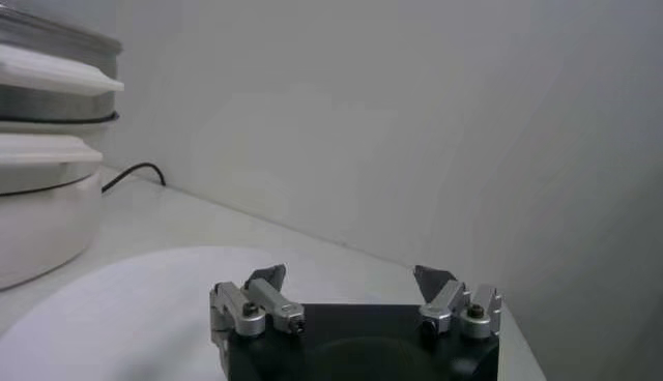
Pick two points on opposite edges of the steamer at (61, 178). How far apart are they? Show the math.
True size ~ 20.2 cm
Opposite edges: (61, 24), (61, 264)
Size in the image = 264 - 24 = 240 px
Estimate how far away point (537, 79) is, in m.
0.43
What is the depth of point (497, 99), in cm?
44.5
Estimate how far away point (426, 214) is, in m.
0.50
